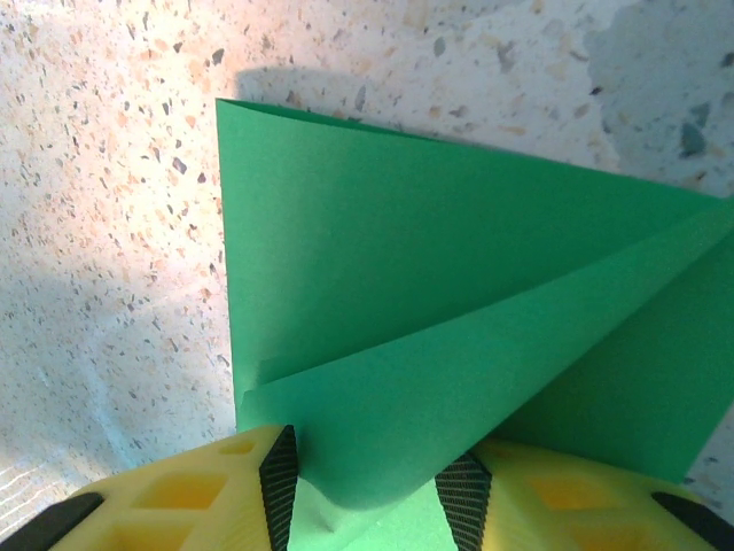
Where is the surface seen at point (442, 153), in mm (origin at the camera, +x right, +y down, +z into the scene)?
(11, -19, 67)

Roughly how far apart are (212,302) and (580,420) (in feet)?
0.290

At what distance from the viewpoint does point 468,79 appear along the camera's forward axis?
0.065 metres

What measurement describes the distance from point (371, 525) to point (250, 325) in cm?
5.3

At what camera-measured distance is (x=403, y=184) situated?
0.072m

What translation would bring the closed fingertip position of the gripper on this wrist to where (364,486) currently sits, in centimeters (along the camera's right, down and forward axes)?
(-0.2, 0.7, -0.2)

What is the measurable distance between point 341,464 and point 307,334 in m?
0.027

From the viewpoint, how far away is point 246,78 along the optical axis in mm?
86

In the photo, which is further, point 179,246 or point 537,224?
point 179,246

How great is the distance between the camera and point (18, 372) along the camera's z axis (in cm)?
22.5

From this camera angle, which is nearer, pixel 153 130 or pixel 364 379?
pixel 364 379

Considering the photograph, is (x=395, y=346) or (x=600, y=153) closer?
(x=600, y=153)

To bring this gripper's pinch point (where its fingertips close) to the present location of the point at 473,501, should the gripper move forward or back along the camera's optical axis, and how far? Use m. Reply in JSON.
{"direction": "back", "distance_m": 0.017}

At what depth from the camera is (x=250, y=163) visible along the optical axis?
3.44 inches

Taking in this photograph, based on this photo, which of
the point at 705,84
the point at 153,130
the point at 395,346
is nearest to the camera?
the point at 705,84

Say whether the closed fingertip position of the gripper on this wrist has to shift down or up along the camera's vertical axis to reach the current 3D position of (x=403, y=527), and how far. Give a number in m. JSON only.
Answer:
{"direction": "down", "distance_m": 0.022}

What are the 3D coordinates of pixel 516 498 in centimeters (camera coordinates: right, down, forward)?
(2.0, 3.0, 6.0)

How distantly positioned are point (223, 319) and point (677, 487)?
9.9cm

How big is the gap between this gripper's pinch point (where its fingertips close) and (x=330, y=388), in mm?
16

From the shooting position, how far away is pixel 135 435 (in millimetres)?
173

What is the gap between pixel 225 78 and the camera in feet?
0.290

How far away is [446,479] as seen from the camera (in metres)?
0.090

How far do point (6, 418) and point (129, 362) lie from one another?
18.6 centimetres

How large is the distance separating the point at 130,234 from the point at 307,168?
0.073 m

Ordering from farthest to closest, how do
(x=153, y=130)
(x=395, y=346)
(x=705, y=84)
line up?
(x=153, y=130), (x=395, y=346), (x=705, y=84)

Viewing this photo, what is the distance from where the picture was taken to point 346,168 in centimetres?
7.6

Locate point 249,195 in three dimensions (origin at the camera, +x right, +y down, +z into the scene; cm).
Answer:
(-2.4, -1.7, 9.0)
